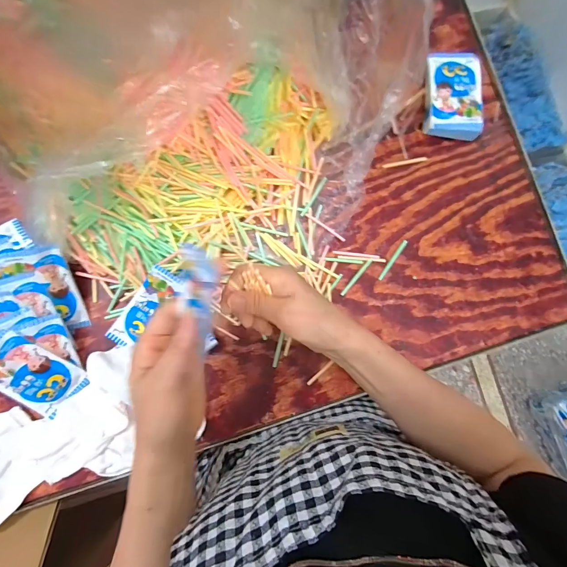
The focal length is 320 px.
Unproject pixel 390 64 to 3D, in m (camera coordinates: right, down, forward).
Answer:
(0.115, -0.236, 0.351)

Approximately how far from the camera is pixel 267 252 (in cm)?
41.3

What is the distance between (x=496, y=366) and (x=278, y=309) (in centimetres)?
105.7

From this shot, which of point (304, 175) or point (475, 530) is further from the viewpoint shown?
point (304, 175)

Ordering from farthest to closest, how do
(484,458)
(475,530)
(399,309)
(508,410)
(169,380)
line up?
(508,410) > (399,309) > (484,458) > (169,380) > (475,530)

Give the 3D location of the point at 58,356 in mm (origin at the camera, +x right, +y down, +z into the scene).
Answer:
(-257, 83, 368)

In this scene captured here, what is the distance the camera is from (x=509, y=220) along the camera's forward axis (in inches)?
17.61

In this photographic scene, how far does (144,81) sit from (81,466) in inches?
16.44

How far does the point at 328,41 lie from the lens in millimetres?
333

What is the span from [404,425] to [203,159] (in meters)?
0.368

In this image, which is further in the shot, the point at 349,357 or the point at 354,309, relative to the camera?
the point at 354,309

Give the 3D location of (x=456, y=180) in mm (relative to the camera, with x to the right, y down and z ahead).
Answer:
(236, -140, 445)

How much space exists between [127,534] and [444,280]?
438mm

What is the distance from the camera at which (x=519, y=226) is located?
1.477 feet

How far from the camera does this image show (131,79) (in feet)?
0.984

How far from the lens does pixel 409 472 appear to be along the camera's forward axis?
219mm

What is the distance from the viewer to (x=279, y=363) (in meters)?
0.405

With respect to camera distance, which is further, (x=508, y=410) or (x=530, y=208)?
(x=508, y=410)

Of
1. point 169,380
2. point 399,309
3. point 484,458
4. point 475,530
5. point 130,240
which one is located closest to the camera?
point 475,530

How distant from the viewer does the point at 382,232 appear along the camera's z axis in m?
0.430

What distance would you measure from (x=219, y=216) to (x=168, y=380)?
0.719 ft

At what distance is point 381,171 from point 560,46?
3.440 ft

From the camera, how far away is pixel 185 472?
0.280 metres
